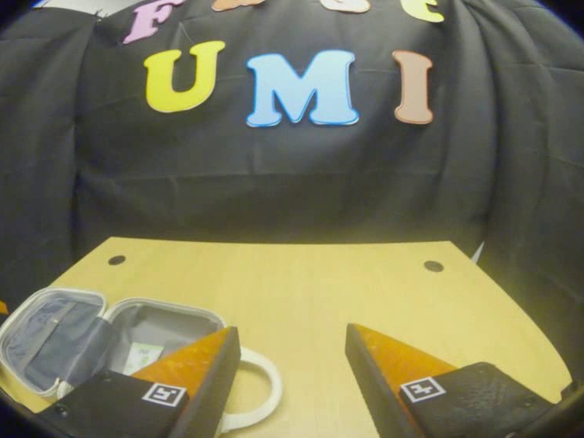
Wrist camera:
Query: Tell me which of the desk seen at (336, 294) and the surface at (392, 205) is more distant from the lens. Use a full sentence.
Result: Ranking the desk seen at (336, 294) and the surface at (392, 205) by depth, the farther comes out as the surface at (392, 205).
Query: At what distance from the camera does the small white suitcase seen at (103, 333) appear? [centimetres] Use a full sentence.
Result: From where the picture was taken, the small white suitcase seen at (103, 333) is about 24.7 cm away.
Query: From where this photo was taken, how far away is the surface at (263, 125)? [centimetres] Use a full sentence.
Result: The camera sees the surface at (263, 125) at a depth of 69.1 cm.
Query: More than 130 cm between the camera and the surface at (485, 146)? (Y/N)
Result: N
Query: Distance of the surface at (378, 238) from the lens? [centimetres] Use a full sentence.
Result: Relative to the camera, the surface at (378, 238) sits at a depth of 80.3 cm.
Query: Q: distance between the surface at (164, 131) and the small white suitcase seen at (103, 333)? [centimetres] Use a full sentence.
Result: The actual distance between the surface at (164, 131) and the small white suitcase seen at (103, 333) is close to 71.9 cm.
